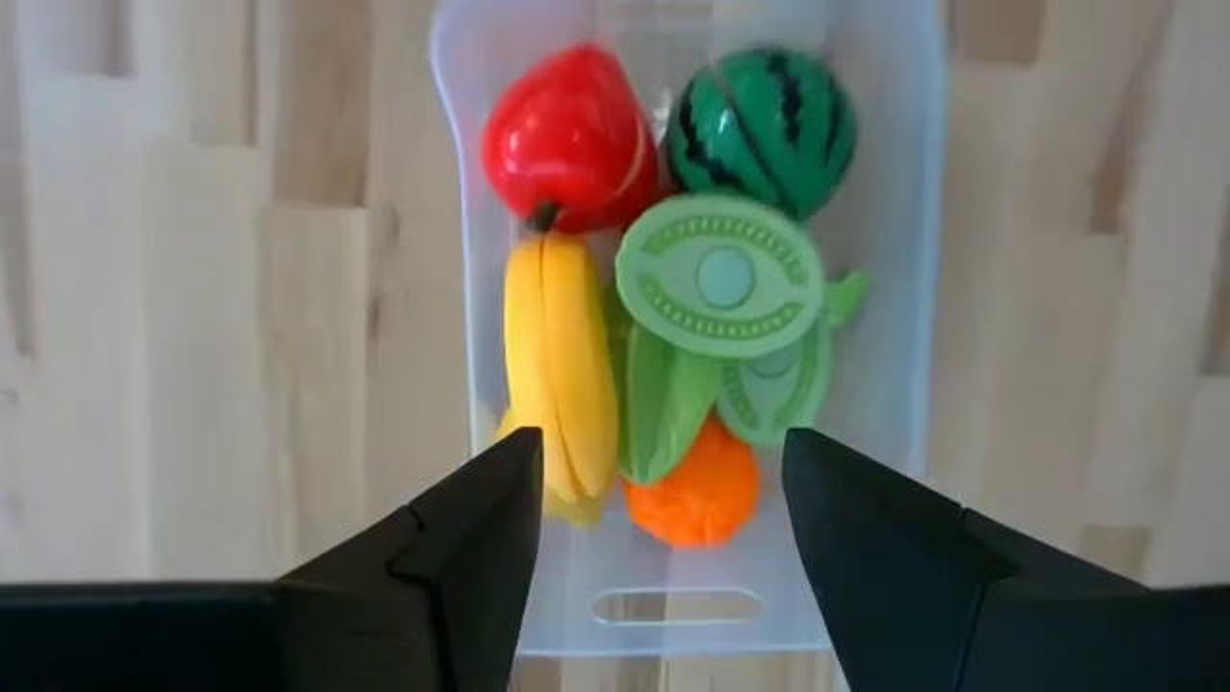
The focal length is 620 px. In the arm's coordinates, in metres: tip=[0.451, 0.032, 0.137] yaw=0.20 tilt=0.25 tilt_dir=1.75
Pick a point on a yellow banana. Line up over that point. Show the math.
Yellow banana: pixel (560, 366)
Where the gripper would land: (651, 383)
Gap right in the picture ≈ -0.028 m
Gap up in the picture ≈ 0.007 m
Picture right, in the arm's axes = (cos(yaw), sin(yaw)) = (cos(0.20), sin(0.20)) = (0.980, 0.199)
Picture up, in the arm's axes = (-sin(yaw), cos(yaw)) = (-0.199, 0.980)
Move = gap right · picture right + gap up · picture up = -0.028 · (0.980, 0.199) + 0.007 · (-0.199, 0.980) = (-0.029, 0.001) m
New position = tip + move = (0.451, 0.032) + (-0.029, 0.001) = (0.422, 0.033) m
Distance to move = √((-0.029)² + 0.001²) = 0.029 m
Lined up before moving (within 0.02 m)? 0.029 ≥ 0.02, so no
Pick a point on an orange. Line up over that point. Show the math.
Orange: pixel (692, 498)
Where the gripper would land: (651, 383)
Gap right in the picture ≈ 0.016 m
Gap up in the picture ≈ -0.045 m
Picture right, in the arm's axes = (cos(yaw), sin(yaw)) = (cos(0.20), sin(0.20)) = (0.980, 0.199)
Picture up, in the arm's axes = (-sin(yaw), cos(yaw)) = (-0.199, 0.980)
Move = gap right · picture right + gap up · picture up = 0.016 · (0.980, 0.199) + (-0.045) · (-0.199, 0.980) = (0.025, -0.041) m
New position = tip + move = (0.451, 0.032) + (0.025, -0.041) = (0.476, -0.009) m
Distance to move = √(0.025² + (-0.041)²) = 0.048 m
Lined up before moving (within 0.02 m)? 0.048 ≥ 0.02, so no
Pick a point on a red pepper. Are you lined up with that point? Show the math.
Red pepper: pixel (567, 135)
Where the gripper would land: (651, 383)
Gap right in the picture ≈ -0.026 m
Gap up in the picture ≈ 0.080 m
Picture right, in the arm's axes = (cos(yaw), sin(yaw)) = (cos(0.20), sin(0.20)) = (0.980, 0.199)
Picture up, in the arm's axes = (-sin(yaw), cos(yaw)) = (-0.199, 0.980)
Move = gap right · picture right + gap up · picture up = -0.026 · (0.980, 0.199) + 0.080 · (-0.199, 0.980) = (-0.041, 0.073) m
New position = tip + move = (0.451, 0.032) + (-0.041, 0.073) = (0.410, 0.105) m
Distance to move = √((-0.041)² + 0.073²) = 0.084 m
Lined up (within 0.02 m)? 0.084 ≥ 0.02, so no
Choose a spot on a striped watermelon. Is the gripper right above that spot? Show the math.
Striped watermelon: pixel (763, 123)
Where the gripper would land: (651, 383)
Gap right in the picture ≈ 0.035 m
Gap up in the picture ≈ 0.081 m
Picture right, in the arm's axes = (cos(yaw), sin(yaw)) = (cos(0.20), sin(0.20)) = (0.980, 0.199)
Picture up, in the arm's axes = (-sin(yaw), cos(yaw)) = (-0.199, 0.980)
Move = gap right · picture right + gap up · picture up = 0.035 · (0.980, 0.199) + 0.081 · (-0.199, 0.980) = (0.018, 0.086) m
New position = tip + move = (0.451, 0.032) + (0.018, 0.086) = (0.469, 0.118) m
Distance to move = √(0.018² + 0.086²) = 0.088 m
Lined up (within 0.02 m)? 0.088 ≥ 0.02, so no
